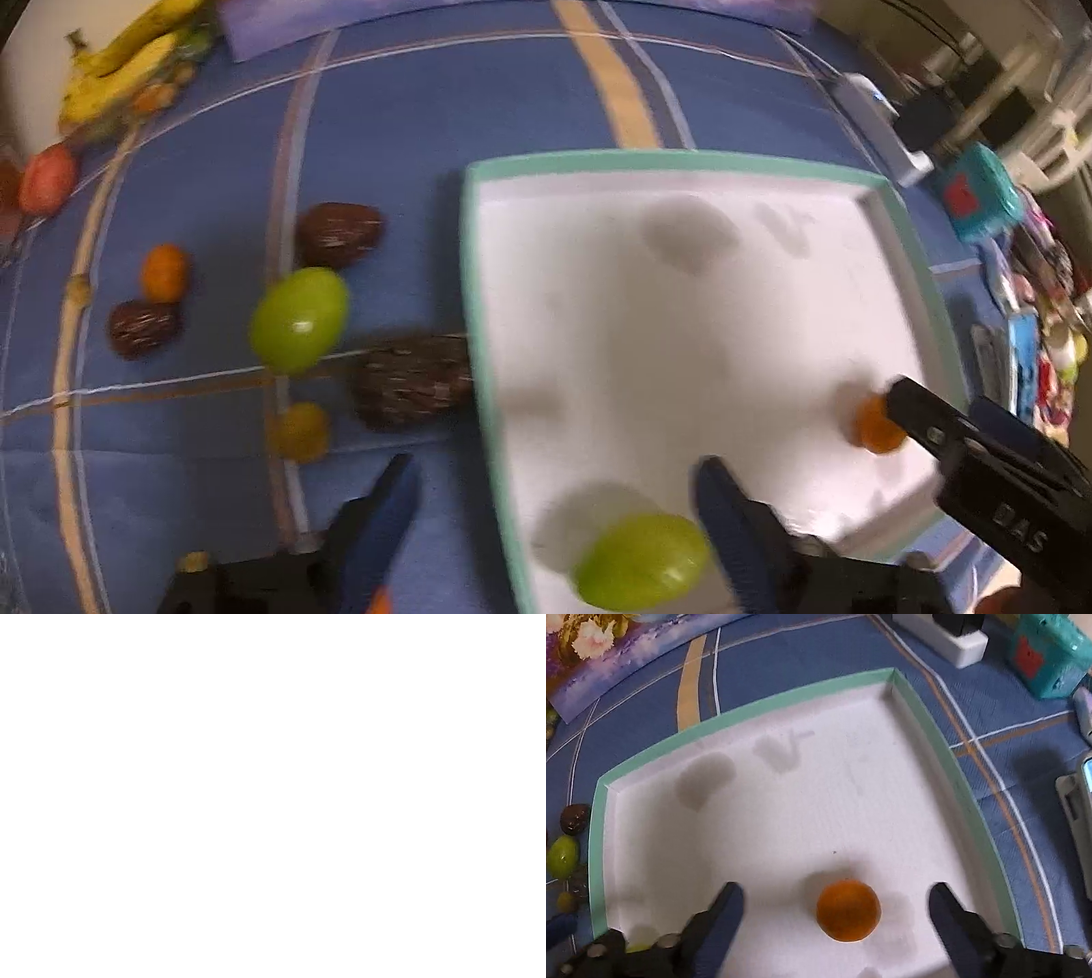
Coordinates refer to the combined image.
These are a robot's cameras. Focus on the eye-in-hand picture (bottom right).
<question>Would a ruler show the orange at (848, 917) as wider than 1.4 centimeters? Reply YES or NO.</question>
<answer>YES</answer>
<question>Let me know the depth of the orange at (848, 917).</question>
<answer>13.3 centimeters</answer>
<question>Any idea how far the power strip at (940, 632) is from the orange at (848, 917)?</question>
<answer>27.0 centimeters</answer>
